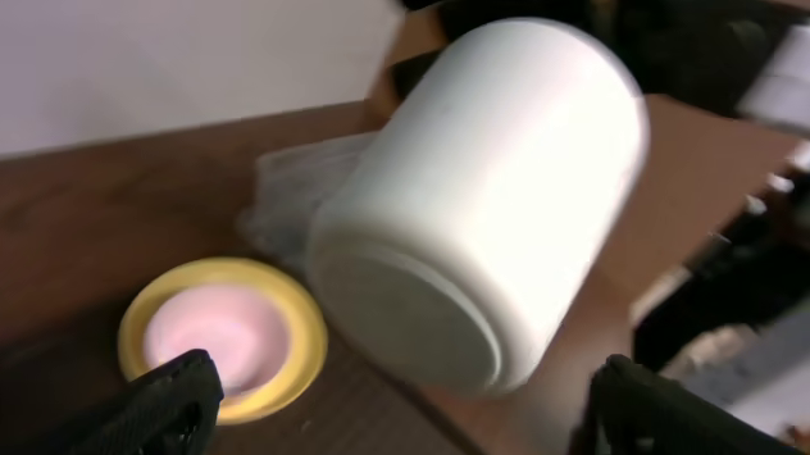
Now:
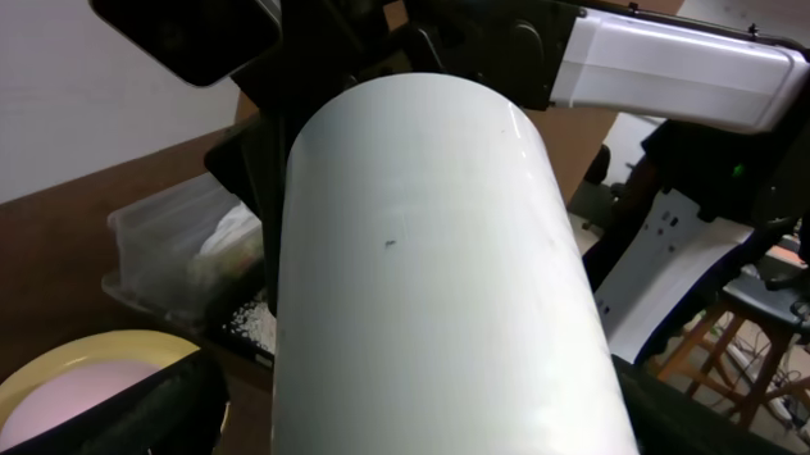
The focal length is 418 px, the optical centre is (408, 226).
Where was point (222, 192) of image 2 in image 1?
[352, 158]
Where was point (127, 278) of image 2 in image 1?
[259, 217]
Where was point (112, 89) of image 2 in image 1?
[280, 46]
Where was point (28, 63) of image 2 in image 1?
[226, 13]
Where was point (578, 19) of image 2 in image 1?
moved
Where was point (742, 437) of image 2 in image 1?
on the gripper
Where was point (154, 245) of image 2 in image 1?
[288, 192]
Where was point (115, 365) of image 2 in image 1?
[241, 290]
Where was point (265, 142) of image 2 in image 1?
moved
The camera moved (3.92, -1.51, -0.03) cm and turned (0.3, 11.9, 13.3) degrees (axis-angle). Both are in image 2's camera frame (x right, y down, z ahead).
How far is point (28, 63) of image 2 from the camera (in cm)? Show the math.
Match in image 1: (226, 13)
Lens distortion: small
Corrected for the turn = (226, 13) rotated by (-0.3, -11.9, -13.3) degrees = (59, 51)
Shift in x = 59 - 28 = 31 px
Pixels from centre = 59 - 408 = -349 px
Depth = (focal length * move right - pixels from centre * move ahead) / shift = (418 * 3.92 - (-349) * (-0.03)) / 31 = (1638.56 - 10.47) / 31 = 1628.09 / 31 = 52.5 cm
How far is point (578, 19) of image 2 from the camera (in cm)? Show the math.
Match in image 1: it moved, so can't triangulate
Depth ≈ 22.2 cm
